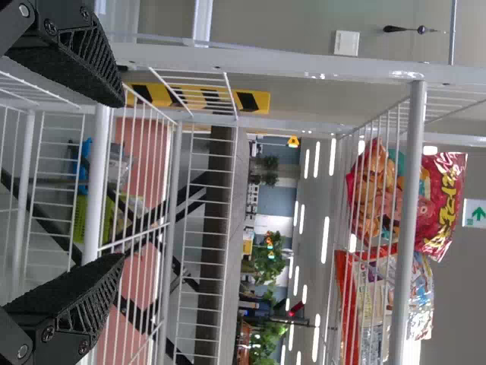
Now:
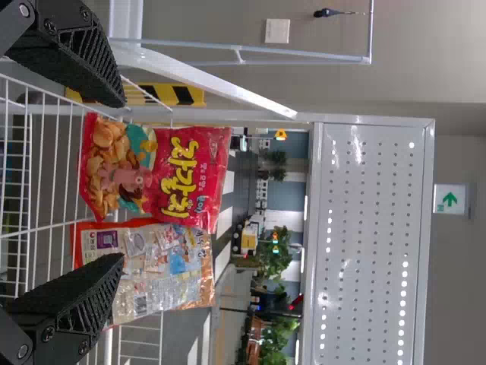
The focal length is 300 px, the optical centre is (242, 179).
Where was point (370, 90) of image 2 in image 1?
[365, 100]
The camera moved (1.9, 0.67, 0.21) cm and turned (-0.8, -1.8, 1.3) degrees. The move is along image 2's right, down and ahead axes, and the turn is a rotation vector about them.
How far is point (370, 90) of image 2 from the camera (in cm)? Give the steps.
Match in image 1: (365, 100)
Lens distortion: small
Without the rotation = (365, 100) rotated by (0.8, 1.8, -1.3) degrees = (375, 91)
Shift in x = 375 − 370 = 5 px, too small to triangulate
Depth ≈ 144.2 cm
